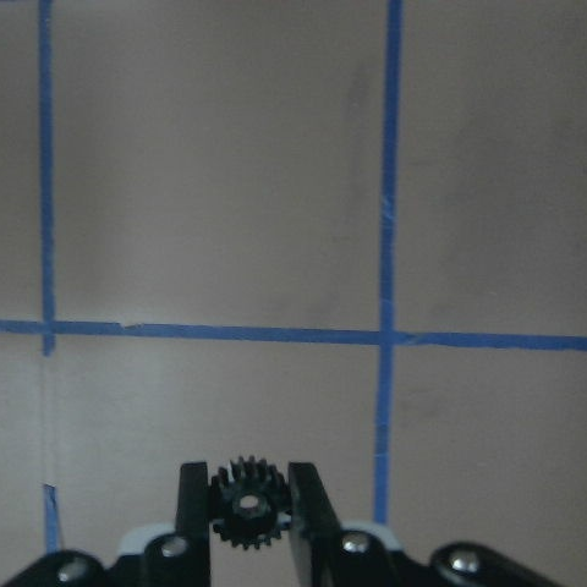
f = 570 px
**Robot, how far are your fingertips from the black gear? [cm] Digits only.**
1.5

